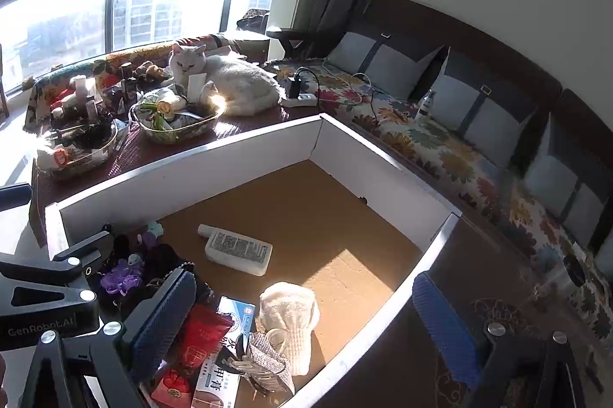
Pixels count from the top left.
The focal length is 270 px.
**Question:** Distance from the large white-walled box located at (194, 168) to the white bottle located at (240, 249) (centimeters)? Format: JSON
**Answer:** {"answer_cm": 12.7}

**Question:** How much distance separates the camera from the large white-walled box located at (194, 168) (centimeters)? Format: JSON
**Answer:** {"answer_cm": 34.2}

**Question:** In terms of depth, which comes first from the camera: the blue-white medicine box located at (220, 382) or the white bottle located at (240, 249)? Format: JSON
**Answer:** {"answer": "blue-white medicine box"}

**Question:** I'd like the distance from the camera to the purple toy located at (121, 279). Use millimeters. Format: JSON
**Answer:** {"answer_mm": 227}

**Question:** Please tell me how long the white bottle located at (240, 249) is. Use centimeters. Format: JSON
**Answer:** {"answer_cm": 8.7}

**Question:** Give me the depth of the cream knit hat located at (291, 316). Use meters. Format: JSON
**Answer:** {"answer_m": 0.255}

